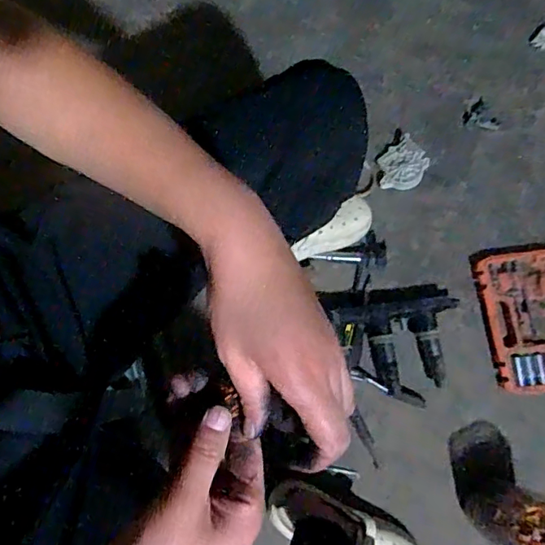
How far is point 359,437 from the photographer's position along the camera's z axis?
0.89m

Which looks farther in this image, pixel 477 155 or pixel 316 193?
pixel 477 155

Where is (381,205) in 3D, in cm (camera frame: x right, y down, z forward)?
(20.2, -12.9, 98.8)

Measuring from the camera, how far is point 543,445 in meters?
0.92

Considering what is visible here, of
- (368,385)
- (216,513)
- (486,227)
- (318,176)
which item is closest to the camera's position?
(216,513)

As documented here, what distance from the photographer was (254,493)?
30.2 centimetres

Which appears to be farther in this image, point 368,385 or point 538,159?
point 538,159

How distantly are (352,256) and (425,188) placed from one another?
0.20m

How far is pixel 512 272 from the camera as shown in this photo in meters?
0.98

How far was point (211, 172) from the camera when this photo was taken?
298mm

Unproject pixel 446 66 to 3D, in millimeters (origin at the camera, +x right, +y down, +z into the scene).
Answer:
(360, -435, 1098)

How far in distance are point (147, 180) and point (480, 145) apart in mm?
913

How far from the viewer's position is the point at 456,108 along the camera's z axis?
106.7 centimetres

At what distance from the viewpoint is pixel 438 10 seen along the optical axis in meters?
1.11

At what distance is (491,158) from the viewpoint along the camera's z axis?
104.1cm

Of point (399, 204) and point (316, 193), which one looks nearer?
point (316, 193)

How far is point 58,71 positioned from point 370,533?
2.484 ft

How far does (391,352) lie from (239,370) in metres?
0.66

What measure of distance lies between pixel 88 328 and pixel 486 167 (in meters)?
0.86

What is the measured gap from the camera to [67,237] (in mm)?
436

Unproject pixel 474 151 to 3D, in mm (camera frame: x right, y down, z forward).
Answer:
(393, -240, 1042)

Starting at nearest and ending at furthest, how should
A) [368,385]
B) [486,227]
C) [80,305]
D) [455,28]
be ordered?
[80,305] < [368,385] < [486,227] < [455,28]

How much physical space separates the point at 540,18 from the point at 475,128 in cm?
30.7
